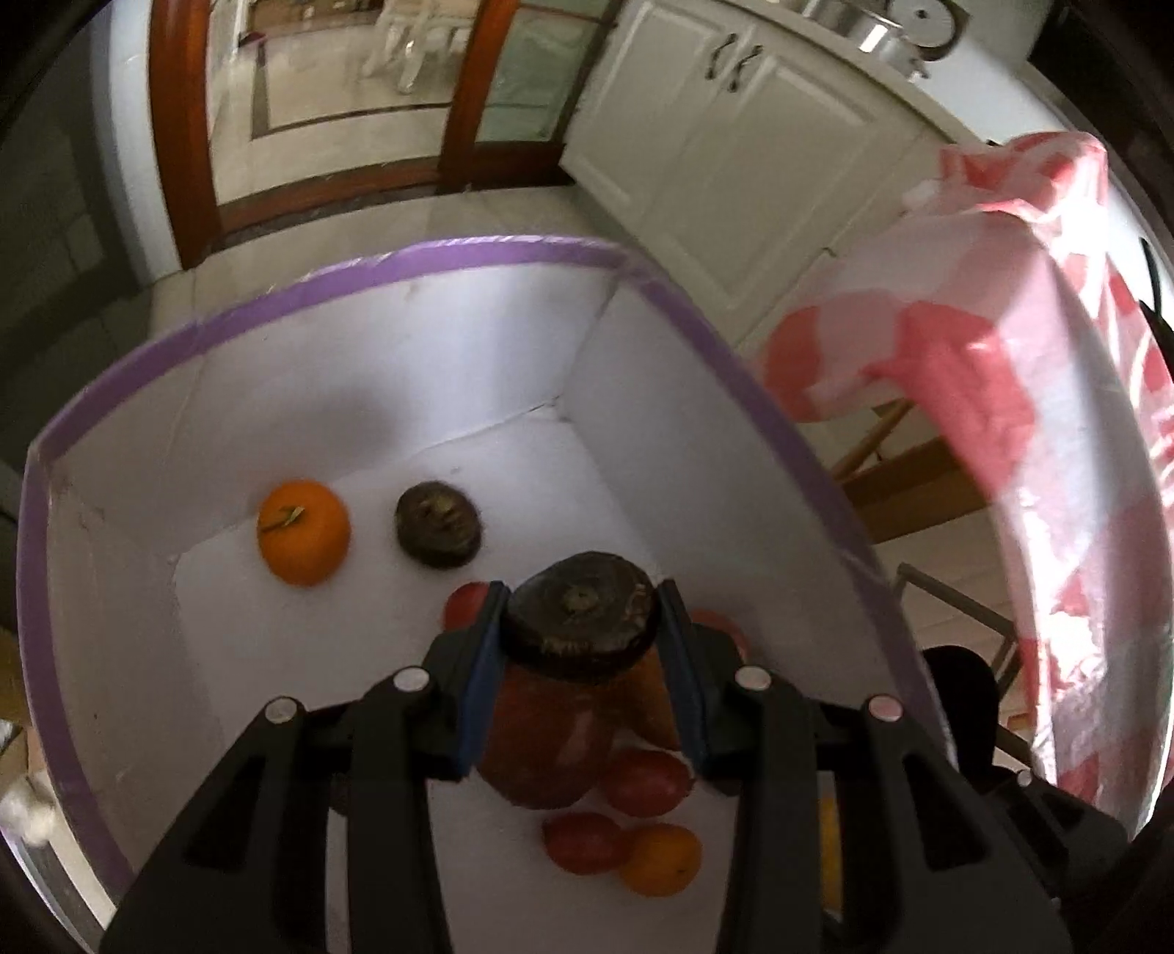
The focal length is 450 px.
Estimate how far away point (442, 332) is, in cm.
16.6
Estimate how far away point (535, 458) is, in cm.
24.0
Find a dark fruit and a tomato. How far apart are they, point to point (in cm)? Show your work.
Dark fruit: pixel (438, 525), depth ≈ 18.7 cm
Tomato: pixel (642, 783), depth ≈ 16.2 cm
Offset across the image ≈ 14.1 cm
Depth offset = 18.7 - 16.2 = 2.5 cm
Total distance = √(offset across the image² + depth offset²) = √(14.1² + 2.5²) = 14.3 cm
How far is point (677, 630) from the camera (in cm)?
9.5
